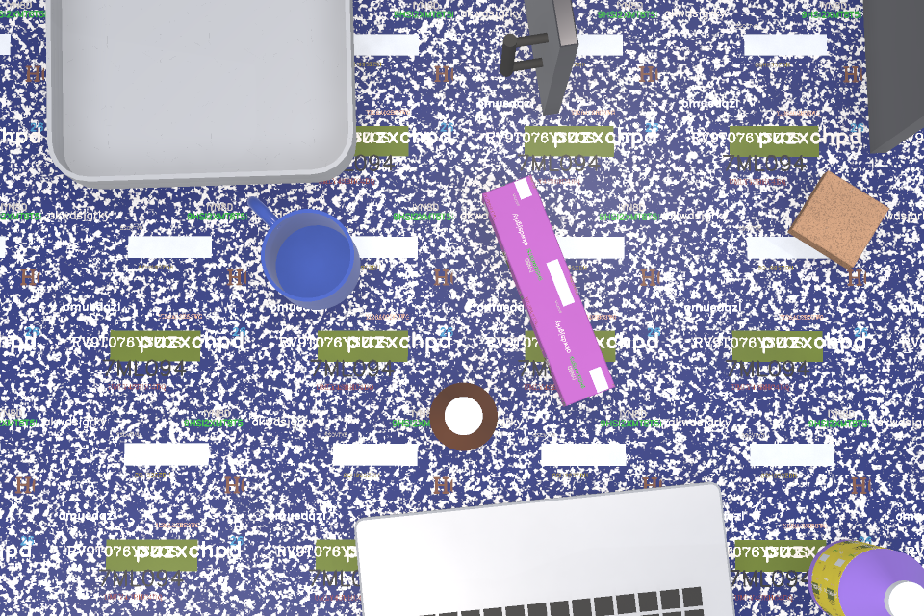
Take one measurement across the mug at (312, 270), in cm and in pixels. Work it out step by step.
True size ≈ 8.6 cm
Edge pixels: (298, 210), (322, 309)
Apparent size = √((322 - 298)² + (309 - 210)²) = 102 px
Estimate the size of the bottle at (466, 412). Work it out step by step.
True size ≈ 5.4 cm
Edge pixels: (439, 440), (487, 392)
Apparent size = √((487 - 439)² + (440 - 392)²) = 68 px
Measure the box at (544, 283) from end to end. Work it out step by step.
True size ≈ 19.3 cm
Edge pixels: (505, 185), (589, 395)
Apparent size = √((589 - 505)² + (395 - 185)²) = 226 px
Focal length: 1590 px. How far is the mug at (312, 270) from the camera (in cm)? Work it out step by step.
Distance from the camera = focal length × true size / apparent size = 1590 × 8.6 / 102 = 134.1 cm
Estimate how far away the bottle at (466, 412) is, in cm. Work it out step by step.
Distance from the camera = focal length × true size / apparent size = 1590 × 5.4 / 68 = 126.3 cm
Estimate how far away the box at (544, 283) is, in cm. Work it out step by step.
Distance from the camera = focal length × true size / apparent size = 1590 × 19.3 / 226 = 135.8 cm
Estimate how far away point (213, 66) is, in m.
1.40
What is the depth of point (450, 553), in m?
1.36
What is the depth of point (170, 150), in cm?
139.7
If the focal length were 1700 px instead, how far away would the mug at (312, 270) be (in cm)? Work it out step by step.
Distance from the camera = focal length × true size / apparent size = 1700 × 8.6 / 102 = 143.3 cm
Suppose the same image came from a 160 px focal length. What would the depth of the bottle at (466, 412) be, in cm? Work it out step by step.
Distance from the camera = focal length × true size / apparent size = 160 × 5.4 / 68 = 12.7 cm
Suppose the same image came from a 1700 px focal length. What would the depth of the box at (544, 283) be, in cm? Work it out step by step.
Distance from the camera = focal length × true size / apparent size = 1700 × 19.3 / 226 = 145.2 cm
